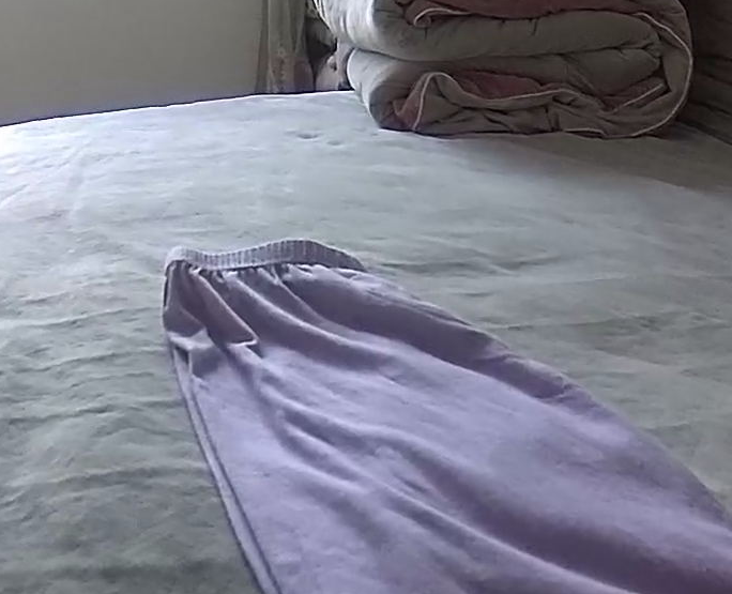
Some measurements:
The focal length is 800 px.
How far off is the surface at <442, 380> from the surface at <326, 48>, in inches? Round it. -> 84 inches.
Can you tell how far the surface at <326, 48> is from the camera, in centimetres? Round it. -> 232 centimetres.
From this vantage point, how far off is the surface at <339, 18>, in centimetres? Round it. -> 131 centimetres.
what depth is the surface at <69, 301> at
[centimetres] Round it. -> 48 centimetres.
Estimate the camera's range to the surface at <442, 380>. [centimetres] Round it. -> 34 centimetres.
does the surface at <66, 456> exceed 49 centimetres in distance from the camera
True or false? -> False.
